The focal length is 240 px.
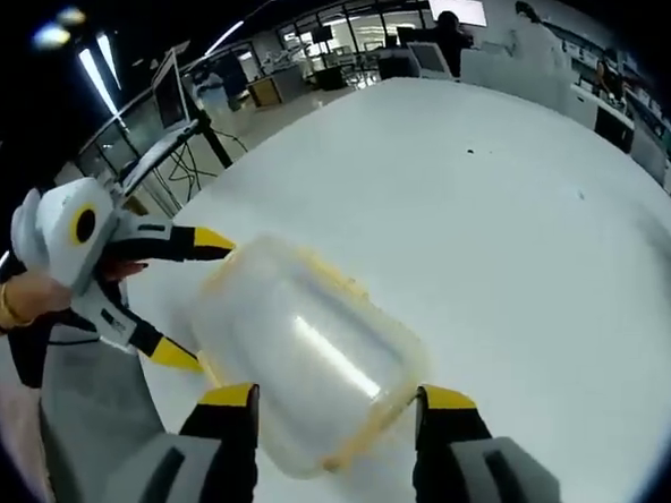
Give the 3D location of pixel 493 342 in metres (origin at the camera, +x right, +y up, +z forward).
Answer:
(0.133, -0.073, 0.156)

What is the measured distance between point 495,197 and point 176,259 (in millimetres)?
367

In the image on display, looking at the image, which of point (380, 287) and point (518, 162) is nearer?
point (380, 287)

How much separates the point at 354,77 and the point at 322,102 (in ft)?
4.241

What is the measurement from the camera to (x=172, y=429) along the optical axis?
0.164 metres

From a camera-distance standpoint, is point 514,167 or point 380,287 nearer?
point 380,287

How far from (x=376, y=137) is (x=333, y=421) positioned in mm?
453

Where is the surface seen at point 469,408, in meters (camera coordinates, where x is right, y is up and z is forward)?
(0.054, -0.061, 0.068)

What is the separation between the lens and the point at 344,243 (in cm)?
26.7

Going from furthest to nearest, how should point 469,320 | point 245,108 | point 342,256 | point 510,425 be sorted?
point 245,108 > point 342,256 > point 469,320 > point 510,425

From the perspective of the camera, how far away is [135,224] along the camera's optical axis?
151 millimetres

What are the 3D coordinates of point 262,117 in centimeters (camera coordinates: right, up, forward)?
(-117.2, 221.5, 332.1)

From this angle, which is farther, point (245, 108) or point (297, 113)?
point (245, 108)

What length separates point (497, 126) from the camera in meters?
0.380

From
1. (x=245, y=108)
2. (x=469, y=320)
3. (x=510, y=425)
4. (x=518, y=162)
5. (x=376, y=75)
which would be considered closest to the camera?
(x=510, y=425)

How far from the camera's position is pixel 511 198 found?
24.5 centimetres

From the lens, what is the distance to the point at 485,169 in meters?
0.292

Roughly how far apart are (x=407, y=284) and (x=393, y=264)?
0.027 m

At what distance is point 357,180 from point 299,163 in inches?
5.64

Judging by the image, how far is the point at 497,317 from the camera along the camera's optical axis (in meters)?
0.168

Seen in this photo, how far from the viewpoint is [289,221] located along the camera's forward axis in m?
0.318

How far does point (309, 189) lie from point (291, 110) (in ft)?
11.233

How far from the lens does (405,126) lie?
17.09 inches
